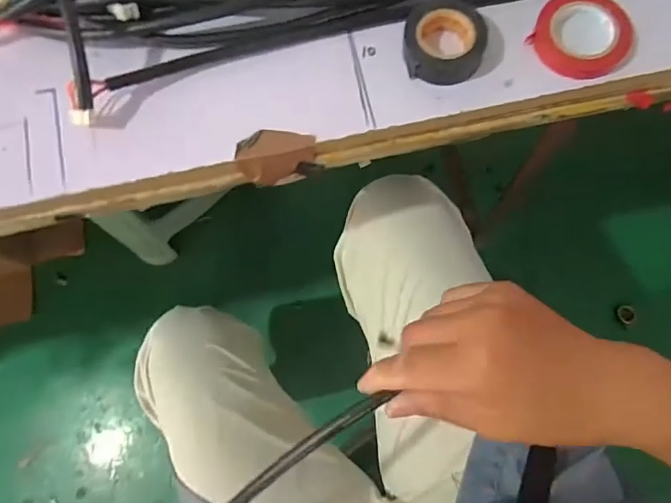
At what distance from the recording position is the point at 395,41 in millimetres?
323

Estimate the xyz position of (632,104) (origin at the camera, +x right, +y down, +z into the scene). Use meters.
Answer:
(0.203, -0.101, 0.322)

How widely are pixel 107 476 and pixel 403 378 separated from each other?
3.216ft

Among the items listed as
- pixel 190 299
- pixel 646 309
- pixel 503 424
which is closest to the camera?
pixel 503 424

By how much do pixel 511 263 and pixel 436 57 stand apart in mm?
915

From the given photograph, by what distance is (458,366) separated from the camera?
0.819ft

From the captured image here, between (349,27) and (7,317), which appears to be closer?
(349,27)

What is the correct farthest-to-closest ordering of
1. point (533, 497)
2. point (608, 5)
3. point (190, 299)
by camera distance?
1. point (190, 299)
2. point (533, 497)
3. point (608, 5)

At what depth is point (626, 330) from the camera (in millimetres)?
968

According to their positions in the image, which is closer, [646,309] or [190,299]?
[646,309]

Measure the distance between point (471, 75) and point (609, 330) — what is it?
0.866 meters

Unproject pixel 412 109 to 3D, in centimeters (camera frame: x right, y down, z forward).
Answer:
(5.0, -9.2, 31.4)

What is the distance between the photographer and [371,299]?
0.550 meters

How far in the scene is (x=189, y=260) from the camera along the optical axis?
3.585 feet

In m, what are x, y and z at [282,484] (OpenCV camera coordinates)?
(-0.047, 0.211, 0.483)

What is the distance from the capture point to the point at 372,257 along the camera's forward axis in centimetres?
53.9

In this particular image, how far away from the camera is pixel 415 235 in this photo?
491 mm

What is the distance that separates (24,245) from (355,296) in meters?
0.860

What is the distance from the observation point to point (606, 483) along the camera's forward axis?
1.374ft

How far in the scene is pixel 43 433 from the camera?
1.055m

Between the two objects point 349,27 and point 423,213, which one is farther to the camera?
point 423,213

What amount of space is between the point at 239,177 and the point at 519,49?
0.662 ft

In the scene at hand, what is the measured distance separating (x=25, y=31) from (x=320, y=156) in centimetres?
21.3
